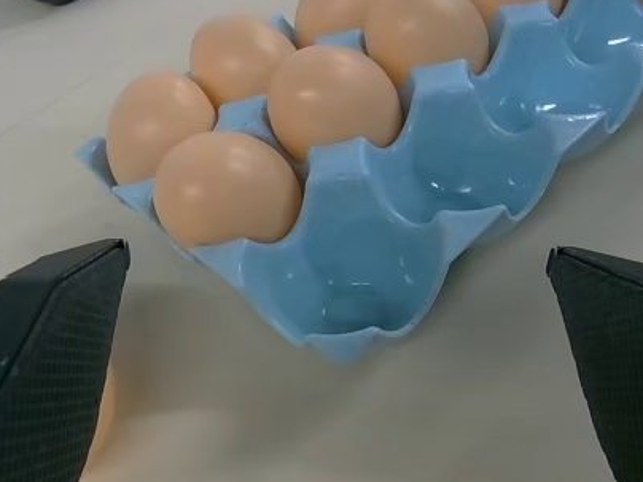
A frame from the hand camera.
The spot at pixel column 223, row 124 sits 191 millimetres from the camera.
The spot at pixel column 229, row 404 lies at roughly 158 millimetres from the camera.
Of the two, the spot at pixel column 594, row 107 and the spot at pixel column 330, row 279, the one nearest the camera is the spot at pixel column 330, row 279.
